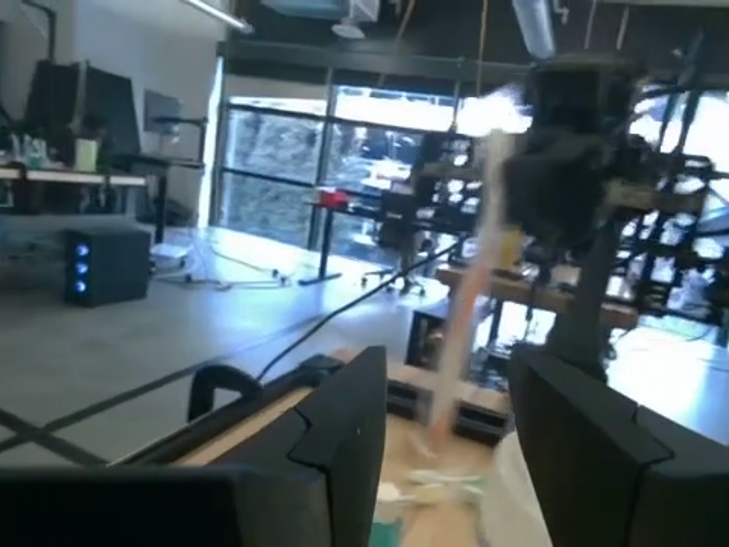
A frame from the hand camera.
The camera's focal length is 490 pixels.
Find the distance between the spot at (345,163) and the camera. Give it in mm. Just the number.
4879

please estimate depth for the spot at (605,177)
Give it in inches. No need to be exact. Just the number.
11

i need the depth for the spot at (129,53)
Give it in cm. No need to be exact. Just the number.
457

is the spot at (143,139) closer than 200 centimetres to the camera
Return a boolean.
False

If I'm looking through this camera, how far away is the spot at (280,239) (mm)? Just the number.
5270

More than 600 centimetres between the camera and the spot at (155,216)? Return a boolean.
False

